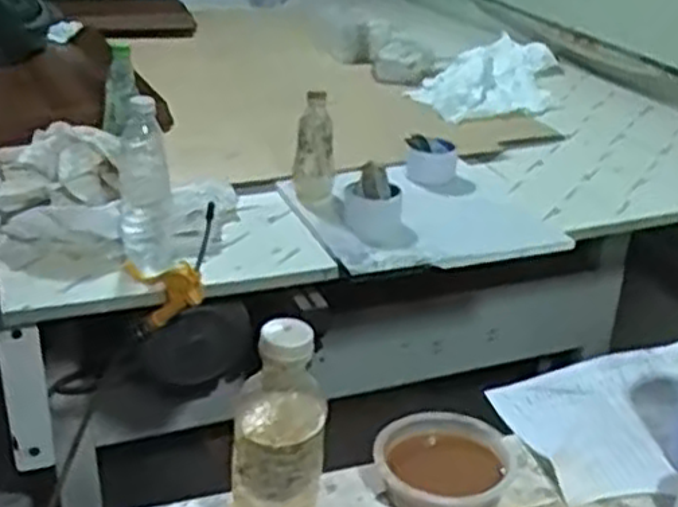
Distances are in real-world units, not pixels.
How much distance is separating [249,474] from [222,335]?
539 mm

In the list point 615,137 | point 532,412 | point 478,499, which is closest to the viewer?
point 478,499

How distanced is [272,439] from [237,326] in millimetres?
542

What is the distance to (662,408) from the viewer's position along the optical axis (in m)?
0.944

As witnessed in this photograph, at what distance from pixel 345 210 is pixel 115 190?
1.048ft

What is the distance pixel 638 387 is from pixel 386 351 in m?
0.895

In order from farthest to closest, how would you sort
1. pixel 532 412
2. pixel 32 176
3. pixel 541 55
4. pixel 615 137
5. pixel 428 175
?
pixel 541 55, pixel 615 137, pixel 428 175, pixel 32 176, pixel 532 412

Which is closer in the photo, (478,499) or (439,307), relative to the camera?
(478,499)

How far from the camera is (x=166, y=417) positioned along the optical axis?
64.23 inches

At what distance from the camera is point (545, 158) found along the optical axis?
163.0cm

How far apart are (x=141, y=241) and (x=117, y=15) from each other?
3.587 feet

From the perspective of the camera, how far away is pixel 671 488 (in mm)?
846

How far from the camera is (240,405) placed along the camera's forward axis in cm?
71.6

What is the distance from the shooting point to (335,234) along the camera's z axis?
1.322 meters

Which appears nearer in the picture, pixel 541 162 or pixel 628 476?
pixel 628 476

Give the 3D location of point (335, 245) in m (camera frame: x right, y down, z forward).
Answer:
(-0.005, -0.012, 1.329)

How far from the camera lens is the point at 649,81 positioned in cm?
205.3

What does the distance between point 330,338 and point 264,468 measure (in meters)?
1.049

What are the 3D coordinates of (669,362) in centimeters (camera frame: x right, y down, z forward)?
(36.7, 12.1, 99.6)

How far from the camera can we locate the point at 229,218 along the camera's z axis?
1.333m

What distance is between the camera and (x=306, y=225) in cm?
133.0

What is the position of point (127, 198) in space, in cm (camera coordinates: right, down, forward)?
(-28.0, -7.3, 121.1)

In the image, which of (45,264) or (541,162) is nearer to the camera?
(45,264)
